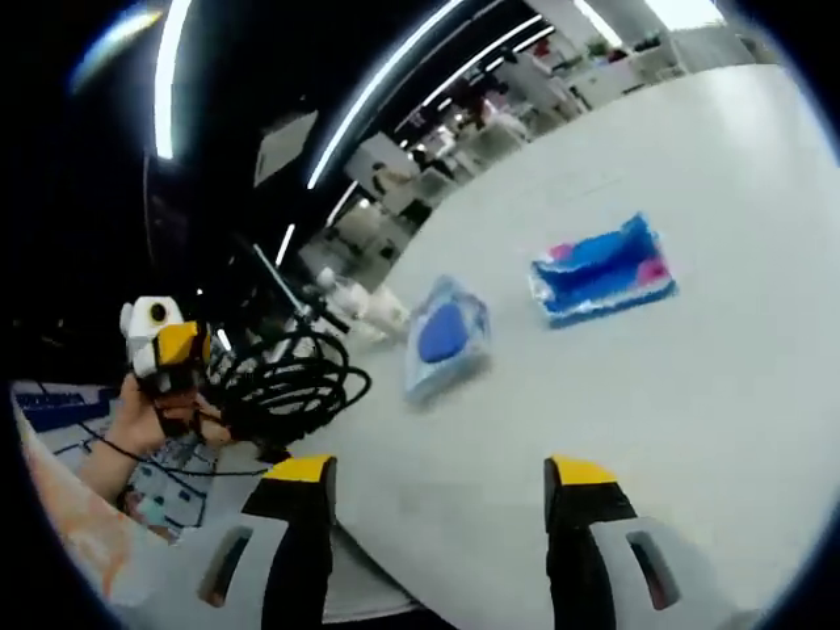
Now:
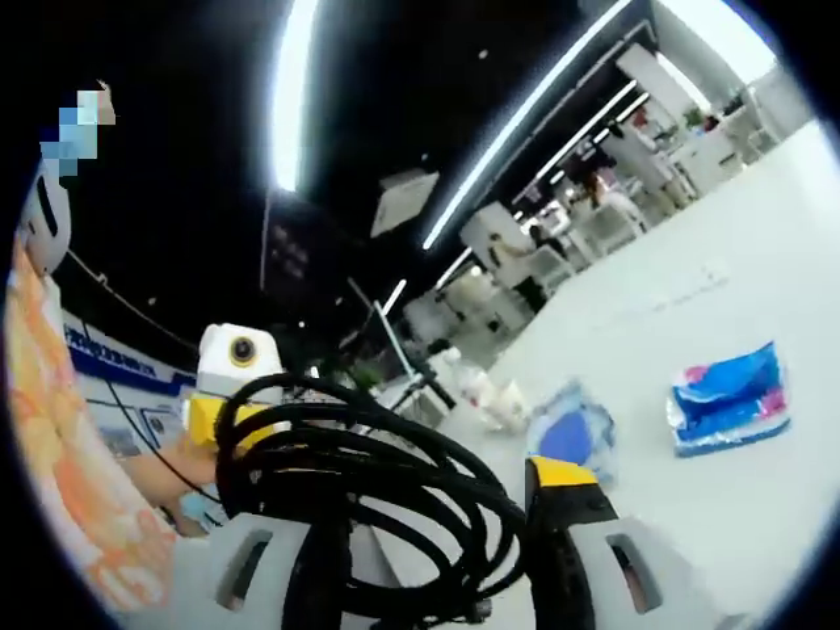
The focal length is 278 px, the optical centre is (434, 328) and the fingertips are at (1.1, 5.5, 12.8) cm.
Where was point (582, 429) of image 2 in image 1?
[455, 319]
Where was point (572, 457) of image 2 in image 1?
[448, 346]
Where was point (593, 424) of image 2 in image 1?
[466, 312]
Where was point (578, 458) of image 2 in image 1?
[453, 346]
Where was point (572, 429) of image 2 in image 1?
[446, 321]
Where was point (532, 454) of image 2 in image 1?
[412, 354]
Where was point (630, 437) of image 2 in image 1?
[503, 317]
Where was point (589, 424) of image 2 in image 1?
[462, 313]
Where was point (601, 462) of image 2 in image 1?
[475, 344]
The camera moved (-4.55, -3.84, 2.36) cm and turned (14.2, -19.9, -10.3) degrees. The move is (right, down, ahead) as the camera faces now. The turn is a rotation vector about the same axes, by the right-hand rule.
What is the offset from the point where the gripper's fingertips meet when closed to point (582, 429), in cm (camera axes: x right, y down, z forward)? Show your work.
Match in image 1: (455, 319)
Lens distortion: too large to triangulate
Depth by eye ≈ 30.2 cm
Right of the camera ≈ 18.9 cm
Down from the camera ≈ 13.0 cm
Offset = (right, down, depth) - fingertips = (18.9, 13.0, 30.2) - (1.1, 5.5, 12.8) = (17.8, 7.5, 17.4) cm
Between the fingers? no
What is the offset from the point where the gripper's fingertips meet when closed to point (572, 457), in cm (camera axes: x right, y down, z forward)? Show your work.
Match in image 1: (448, 346)
Lens distortion: too large to triangulate
Depth by eye ≈ 27.1 cm
Right of the camera ≈ 16.2 cm
Down from the camera ≈ 15.1 cm
Offset = (right, down, depth) - fingertips = (16.2, 15.1, 27.1) - (1.1, 5.5, 12.8) = (15.1, 9.6, 14.3) cm
Between the fingers? no
